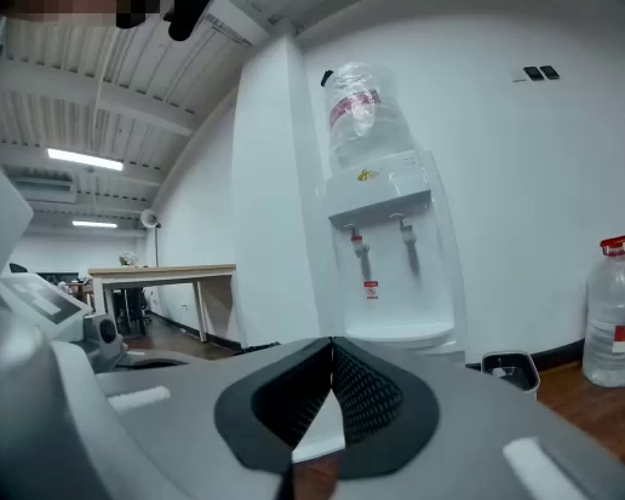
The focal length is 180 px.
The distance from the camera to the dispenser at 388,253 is 38.8 centimetres.
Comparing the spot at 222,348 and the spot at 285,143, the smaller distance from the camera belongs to the spot at 285,143.
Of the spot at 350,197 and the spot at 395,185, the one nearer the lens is the spot at 395,185.
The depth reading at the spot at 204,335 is 177.0 centimetres.
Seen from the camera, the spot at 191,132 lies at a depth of 235.3 centimetres.
